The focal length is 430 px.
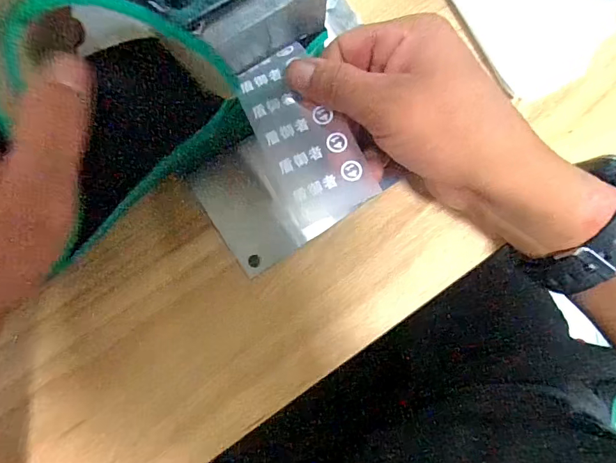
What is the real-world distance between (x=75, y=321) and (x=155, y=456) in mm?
87

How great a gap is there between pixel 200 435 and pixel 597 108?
306mm

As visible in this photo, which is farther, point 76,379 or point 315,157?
point 76,379

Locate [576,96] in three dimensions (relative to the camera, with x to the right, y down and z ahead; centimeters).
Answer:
(16.6, -8.3, 26.5)

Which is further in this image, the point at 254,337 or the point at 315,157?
the point at 254,337

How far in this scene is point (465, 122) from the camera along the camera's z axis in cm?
18.3

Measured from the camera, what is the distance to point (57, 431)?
23.4 cm

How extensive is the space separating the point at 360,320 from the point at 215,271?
0.291 ft

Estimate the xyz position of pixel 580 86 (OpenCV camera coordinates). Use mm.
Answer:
(168, -90, 265)

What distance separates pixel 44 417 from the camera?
0.769ft

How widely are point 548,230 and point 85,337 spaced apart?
0.816 feet

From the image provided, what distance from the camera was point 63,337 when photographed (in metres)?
0.241

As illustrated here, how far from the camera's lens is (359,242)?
0.251 m

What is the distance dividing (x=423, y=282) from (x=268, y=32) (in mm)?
164

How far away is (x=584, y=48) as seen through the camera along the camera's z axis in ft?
0.889

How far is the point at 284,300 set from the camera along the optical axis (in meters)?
0.244

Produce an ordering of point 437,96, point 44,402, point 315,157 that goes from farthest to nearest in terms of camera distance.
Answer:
point 44,402 > point 315,157 > point 437,96

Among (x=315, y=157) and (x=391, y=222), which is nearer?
(x=315, y=157)

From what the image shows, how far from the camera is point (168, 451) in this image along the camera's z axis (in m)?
0.235

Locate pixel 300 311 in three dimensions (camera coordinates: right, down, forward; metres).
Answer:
(-0.005, 0.045, 0.244)

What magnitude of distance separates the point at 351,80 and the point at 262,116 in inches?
1.89

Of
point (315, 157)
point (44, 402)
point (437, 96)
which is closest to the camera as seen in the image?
point (437, 96)

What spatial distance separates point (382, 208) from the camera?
0.255 meters
